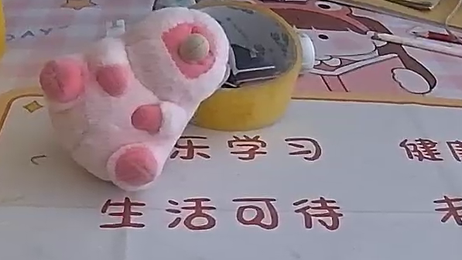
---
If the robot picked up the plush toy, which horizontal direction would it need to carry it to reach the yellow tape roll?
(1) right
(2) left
1
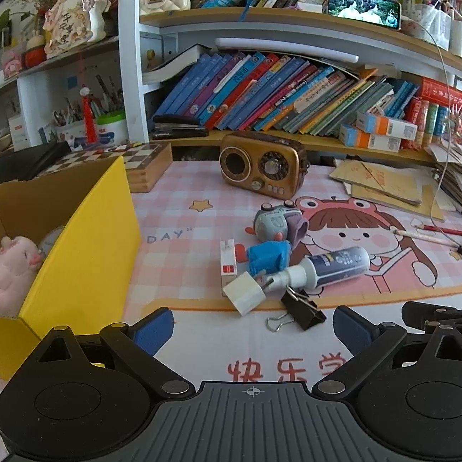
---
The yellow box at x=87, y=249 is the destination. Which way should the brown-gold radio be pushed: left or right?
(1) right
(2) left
2
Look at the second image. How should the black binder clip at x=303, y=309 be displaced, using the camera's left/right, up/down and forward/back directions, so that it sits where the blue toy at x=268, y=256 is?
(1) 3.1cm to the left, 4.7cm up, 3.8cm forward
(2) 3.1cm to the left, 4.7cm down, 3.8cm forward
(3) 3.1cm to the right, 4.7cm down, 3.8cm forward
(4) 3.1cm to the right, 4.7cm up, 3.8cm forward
1
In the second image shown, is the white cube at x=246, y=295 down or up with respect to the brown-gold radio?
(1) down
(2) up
1
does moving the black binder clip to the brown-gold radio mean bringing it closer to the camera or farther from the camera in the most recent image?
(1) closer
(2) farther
2
